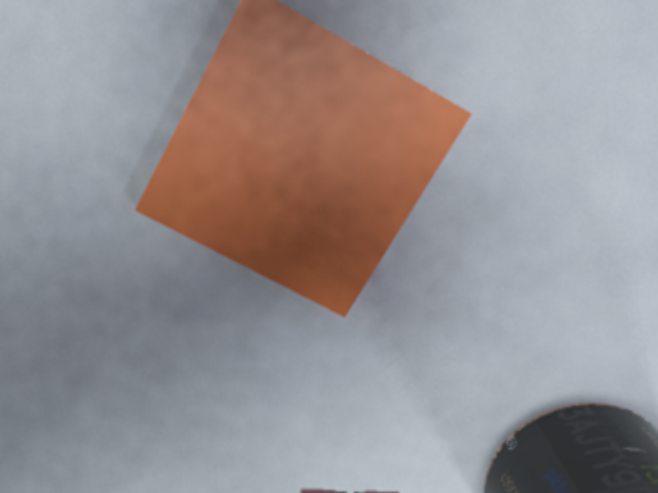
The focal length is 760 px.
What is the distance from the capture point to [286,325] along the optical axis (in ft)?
0.905

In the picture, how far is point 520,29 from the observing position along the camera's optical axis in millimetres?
248

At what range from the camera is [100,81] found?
0.802 ft

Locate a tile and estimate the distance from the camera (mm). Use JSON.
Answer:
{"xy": [300, 153], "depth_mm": 252}

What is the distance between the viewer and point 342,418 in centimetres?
28.9

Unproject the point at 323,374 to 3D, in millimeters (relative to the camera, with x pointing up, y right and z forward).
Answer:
(-47, -2, 283)

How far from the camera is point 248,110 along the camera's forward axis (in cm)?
24.6

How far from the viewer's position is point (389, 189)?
258 mm

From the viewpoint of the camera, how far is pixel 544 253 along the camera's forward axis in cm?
27.3

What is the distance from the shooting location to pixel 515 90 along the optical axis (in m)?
0.254

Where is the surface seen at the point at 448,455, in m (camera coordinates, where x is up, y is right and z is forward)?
(-0.081, 0.046, 0.297)

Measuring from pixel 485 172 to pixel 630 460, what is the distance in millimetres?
105

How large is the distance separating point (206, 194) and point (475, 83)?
0.096m
